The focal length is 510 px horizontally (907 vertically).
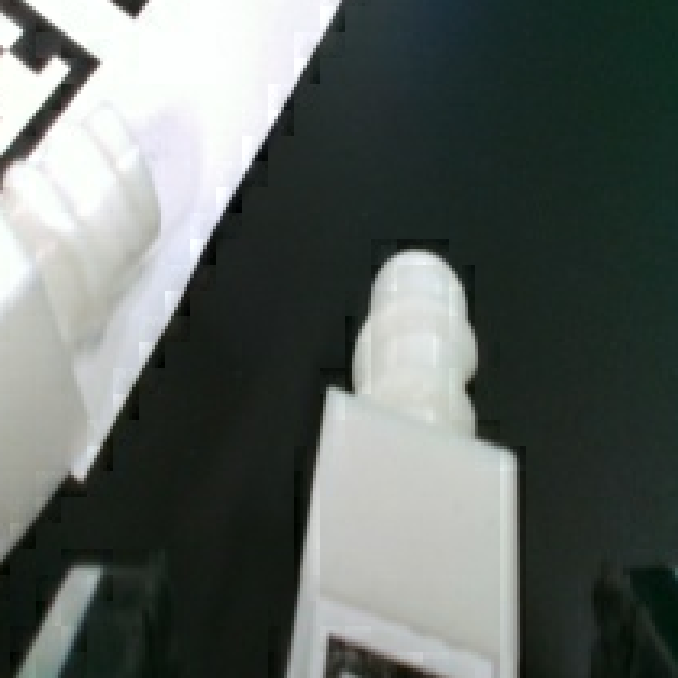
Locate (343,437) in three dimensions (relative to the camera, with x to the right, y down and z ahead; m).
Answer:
(0.001, 0.009, 0.079)

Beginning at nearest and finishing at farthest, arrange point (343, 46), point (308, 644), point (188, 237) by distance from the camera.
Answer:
1. point (308, 644)
2. point (188, 237)
3. point (343, 46)

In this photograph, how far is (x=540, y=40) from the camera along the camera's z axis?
16.9cm

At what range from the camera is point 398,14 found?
0.551 ft

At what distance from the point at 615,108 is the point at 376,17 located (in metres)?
0.08

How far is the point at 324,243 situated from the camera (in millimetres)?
132

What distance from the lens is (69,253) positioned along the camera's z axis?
99 millimetres

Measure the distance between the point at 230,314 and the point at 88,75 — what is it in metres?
0.06

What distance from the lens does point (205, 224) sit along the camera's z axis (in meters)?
0.13

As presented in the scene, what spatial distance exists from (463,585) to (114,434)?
0.07 metres

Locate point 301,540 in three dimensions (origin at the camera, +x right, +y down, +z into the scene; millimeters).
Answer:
(-8, 23, 105)

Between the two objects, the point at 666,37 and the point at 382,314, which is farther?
the point at 666,37

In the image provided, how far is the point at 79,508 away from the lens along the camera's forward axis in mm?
104

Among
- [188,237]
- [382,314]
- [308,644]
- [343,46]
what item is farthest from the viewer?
[343,46]

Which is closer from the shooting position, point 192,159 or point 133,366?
point 133,366

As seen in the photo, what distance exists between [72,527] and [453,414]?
75mm

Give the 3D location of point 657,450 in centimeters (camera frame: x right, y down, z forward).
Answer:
(7.5, 1.5, 11.9)

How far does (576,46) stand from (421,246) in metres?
0.08

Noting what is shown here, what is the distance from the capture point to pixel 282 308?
124 millimetres

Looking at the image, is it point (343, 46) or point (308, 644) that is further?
point (343, 46)

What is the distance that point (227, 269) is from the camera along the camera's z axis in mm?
127

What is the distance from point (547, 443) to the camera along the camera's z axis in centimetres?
11.7

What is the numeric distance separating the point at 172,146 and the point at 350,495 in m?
0.09
